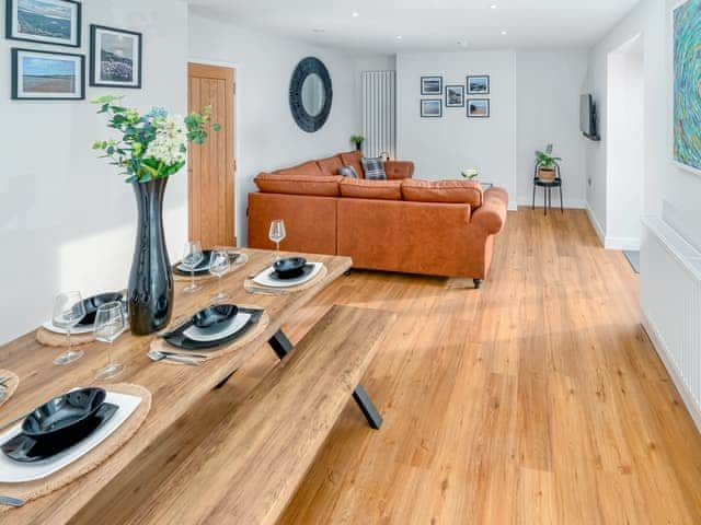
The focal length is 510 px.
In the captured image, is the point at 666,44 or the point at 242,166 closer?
the point at 666,44

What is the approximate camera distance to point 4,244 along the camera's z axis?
3.03 m

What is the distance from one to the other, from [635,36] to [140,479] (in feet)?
16.7

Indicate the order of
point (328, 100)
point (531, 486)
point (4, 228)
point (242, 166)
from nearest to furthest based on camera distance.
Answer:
point (531, 486) < point (4, 228) < point (242, 166) < point (328, 100)

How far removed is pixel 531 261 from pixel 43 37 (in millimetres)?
4581

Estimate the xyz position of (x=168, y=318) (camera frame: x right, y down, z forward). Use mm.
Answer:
(-644, 199, 1810)

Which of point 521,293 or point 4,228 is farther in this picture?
point 521,293

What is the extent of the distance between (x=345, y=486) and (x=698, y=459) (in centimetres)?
150

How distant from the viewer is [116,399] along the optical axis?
4.38 feet

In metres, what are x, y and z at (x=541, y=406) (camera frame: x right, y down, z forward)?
(0.98, 0.74, 2.63)

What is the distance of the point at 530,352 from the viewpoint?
3.26 meters

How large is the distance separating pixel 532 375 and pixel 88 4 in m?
3.77

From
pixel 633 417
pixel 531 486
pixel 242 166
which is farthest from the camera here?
pixel 242 166

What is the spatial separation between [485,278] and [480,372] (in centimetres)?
185

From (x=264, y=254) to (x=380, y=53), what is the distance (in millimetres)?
6303

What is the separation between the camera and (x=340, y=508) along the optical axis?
6.37ft

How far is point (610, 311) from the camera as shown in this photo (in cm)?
390

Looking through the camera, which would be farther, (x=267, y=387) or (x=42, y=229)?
(x=42, y=229)

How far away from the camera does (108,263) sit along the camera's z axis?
3863 millimetres

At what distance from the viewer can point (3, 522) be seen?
37.8 inches

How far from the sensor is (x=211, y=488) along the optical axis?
1377 mm

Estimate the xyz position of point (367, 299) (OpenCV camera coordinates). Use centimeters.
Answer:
(14, 31, 432)

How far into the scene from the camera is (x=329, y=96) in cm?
781
